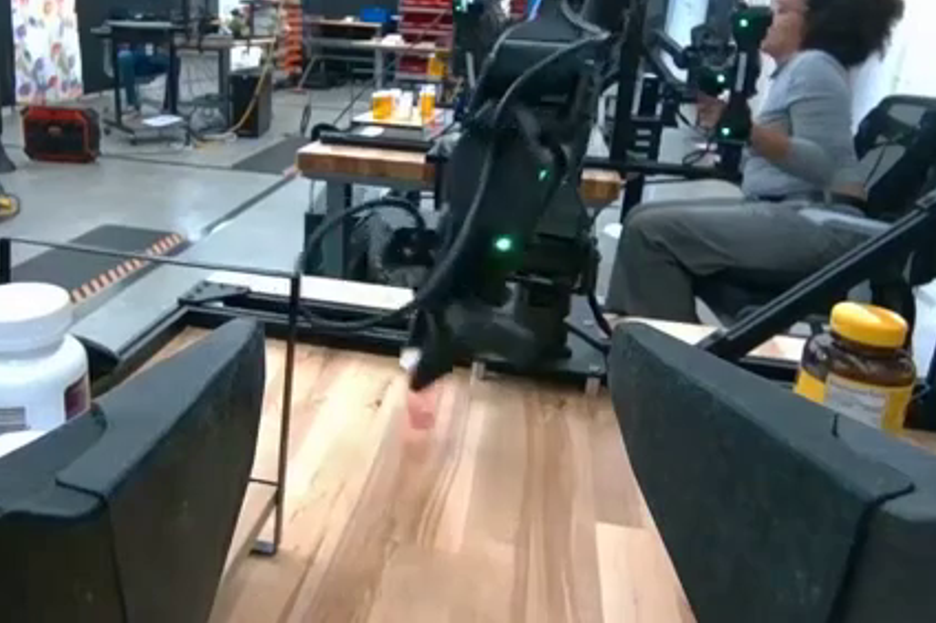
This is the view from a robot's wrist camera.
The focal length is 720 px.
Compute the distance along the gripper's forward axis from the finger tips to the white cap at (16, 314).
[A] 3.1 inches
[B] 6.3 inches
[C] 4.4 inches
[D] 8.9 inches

D

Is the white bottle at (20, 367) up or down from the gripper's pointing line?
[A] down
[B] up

A

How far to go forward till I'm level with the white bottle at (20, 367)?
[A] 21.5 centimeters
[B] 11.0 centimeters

A

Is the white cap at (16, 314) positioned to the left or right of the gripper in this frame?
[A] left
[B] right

A

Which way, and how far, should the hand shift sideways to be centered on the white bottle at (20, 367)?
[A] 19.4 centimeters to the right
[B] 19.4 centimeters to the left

B

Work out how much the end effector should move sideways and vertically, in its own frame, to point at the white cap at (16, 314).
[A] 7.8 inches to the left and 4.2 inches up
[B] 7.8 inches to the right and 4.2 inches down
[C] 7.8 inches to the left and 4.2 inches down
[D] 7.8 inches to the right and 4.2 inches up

C

